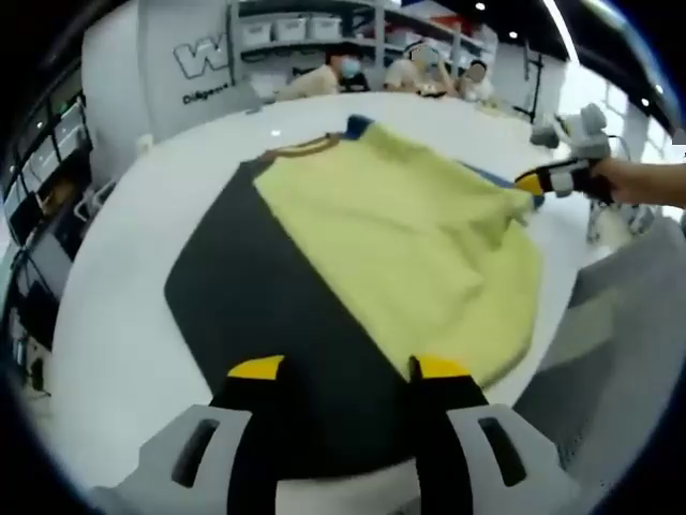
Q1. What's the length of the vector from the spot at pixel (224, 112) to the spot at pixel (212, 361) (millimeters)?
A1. Around 2779 mm, point to point.

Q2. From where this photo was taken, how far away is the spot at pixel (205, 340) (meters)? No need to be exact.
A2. That's 0.13 m.

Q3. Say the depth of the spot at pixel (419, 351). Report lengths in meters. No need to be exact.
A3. Maybe 0.13 m.

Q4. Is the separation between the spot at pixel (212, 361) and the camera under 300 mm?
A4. yep

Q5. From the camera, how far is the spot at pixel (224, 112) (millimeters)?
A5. It's about 1898 mm away.

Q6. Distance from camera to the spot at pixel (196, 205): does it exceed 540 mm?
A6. nope

